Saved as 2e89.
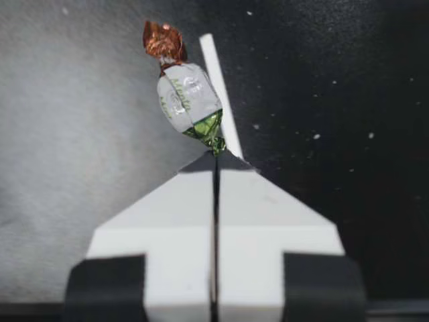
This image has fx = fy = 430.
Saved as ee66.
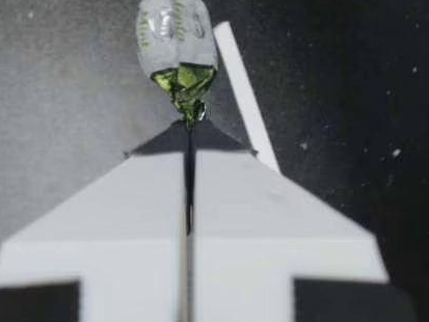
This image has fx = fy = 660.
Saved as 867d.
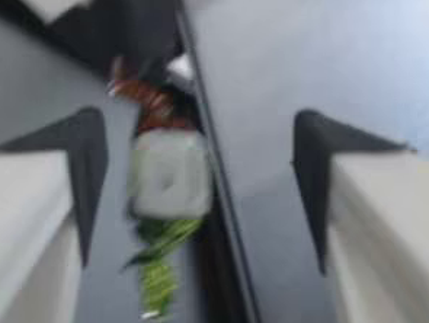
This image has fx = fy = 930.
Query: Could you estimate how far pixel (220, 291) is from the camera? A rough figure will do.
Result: Depth: 0.66 m.
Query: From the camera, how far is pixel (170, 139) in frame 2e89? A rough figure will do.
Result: The depth is 0.34 m.
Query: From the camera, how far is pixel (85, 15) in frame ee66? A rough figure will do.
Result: I'd estimate 0.39 m.
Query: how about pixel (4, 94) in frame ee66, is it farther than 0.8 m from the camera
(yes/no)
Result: No
